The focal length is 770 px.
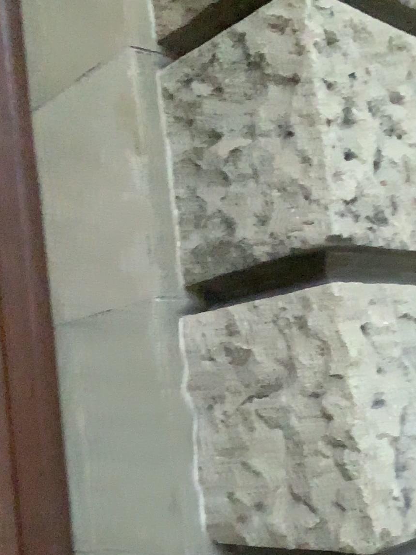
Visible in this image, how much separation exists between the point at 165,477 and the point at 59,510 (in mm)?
377

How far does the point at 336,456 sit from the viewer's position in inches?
49.0

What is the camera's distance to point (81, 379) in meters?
1.65

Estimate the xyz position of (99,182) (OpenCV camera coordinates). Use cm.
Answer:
(-22, -19, 161)

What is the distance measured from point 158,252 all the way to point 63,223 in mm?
296

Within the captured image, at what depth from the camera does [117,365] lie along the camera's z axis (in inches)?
61.2

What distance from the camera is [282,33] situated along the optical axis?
138cm

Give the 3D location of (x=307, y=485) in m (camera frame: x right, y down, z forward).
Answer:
(0.17, 0.35, 1.27)

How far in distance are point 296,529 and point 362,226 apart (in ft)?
1.76

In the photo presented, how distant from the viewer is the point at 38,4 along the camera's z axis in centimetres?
181

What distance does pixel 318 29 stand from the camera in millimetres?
1391

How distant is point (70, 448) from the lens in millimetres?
1673

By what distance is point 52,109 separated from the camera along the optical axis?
69.4 inches

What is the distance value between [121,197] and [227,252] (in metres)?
0.28

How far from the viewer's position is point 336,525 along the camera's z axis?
1.24 meters

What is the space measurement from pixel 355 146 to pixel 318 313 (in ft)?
1.09

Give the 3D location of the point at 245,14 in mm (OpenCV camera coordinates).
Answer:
(70, -486, 1486)
